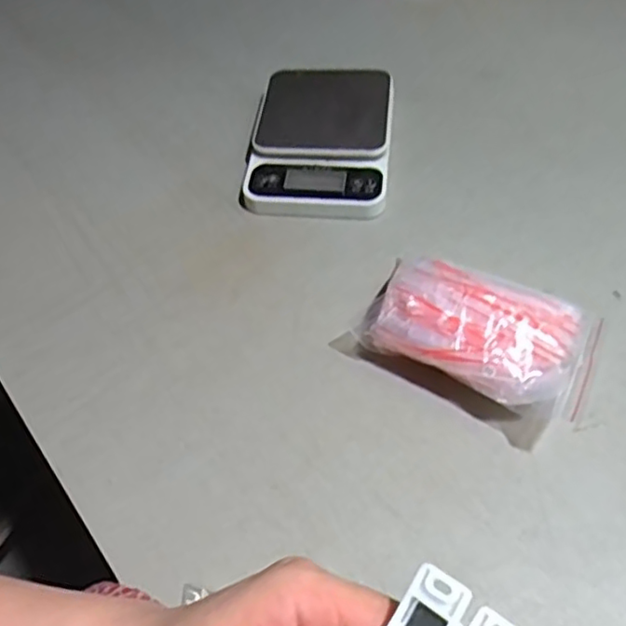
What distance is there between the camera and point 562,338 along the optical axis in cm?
46.7

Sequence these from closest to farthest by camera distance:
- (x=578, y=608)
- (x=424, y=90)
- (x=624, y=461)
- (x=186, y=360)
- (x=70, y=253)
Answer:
(x=578, y=608) < (x=624, y=461) < (x=186, y=360) < (x=70, y=253) < (x=424, y=90)

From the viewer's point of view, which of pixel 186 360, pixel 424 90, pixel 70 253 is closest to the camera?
pixel 186 360

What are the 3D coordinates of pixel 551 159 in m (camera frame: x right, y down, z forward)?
(0.258, -0.166, 0.665)

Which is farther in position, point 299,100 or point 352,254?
point 299,100

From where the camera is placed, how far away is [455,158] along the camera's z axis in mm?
661

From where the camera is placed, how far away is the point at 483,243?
588 mm

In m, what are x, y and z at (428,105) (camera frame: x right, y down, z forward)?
(0.134, -0.242, 0.718)

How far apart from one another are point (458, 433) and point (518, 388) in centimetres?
6.4

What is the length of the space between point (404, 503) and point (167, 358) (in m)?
0.239

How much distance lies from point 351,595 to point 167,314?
38.9cm

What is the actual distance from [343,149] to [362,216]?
0.077m

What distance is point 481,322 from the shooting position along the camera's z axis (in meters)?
0.474

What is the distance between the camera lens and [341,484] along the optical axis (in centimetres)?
47.4

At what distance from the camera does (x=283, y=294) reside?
0.577m

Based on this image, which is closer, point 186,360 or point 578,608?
point 578,608

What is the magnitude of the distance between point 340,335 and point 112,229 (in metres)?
0.268

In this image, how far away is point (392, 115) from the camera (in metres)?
0.679

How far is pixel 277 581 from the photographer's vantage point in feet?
0.767

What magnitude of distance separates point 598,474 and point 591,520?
36mm

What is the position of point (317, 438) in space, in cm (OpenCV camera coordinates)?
(0.3, 10.0, 49.1)

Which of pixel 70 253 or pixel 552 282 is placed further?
pixel 70 253

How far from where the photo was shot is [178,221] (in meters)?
0.632
